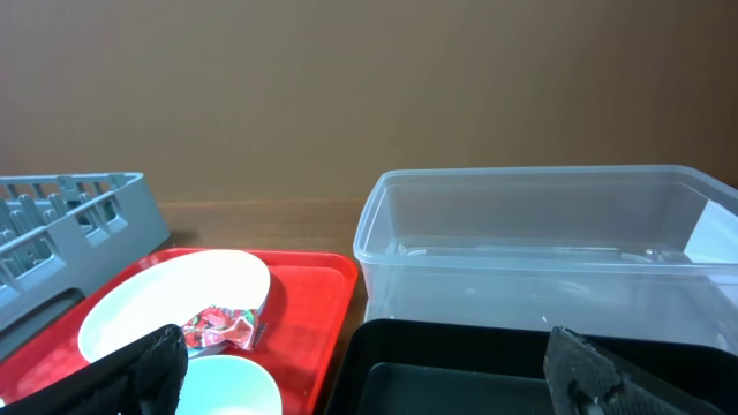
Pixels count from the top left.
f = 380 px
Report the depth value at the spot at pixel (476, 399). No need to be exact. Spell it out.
twenty-eight centimetres
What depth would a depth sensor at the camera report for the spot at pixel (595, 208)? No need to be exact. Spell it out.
forty centimetres
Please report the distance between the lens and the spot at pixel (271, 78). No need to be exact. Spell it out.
fifty-eight centimetres
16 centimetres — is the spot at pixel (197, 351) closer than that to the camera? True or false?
false
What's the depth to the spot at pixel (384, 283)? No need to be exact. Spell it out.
twenty-nine centimetres
